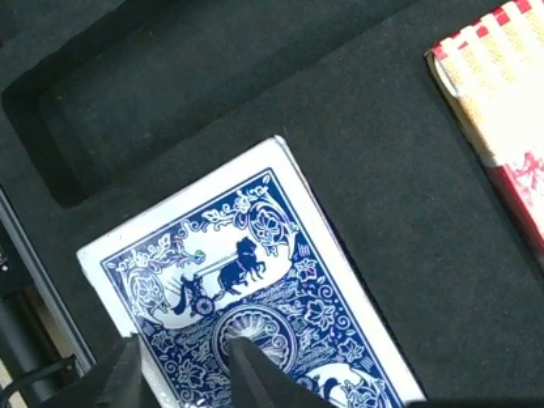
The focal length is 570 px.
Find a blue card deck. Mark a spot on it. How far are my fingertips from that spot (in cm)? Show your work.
Where the fingertips would meet: pixel (185, 343), depth ≈ 14.6 cm
Blue card deck: pixel (220, 268), depth ≈ 15.2 cm
Ahead = object depth − fingertip depth = 15.2 − 14.6 = 0.6 cm
Right of the fingertips ≈ 0.9 cm
Down from the fingertips ≈ -1.8 cm
Straight-line distance = √(ahead² + right² + down²) = √(0.6² + 0.9² + (-1.8)²) = 2.1 cm
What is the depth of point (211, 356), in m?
0.155
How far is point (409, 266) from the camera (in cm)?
14.8
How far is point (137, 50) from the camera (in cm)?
18.0
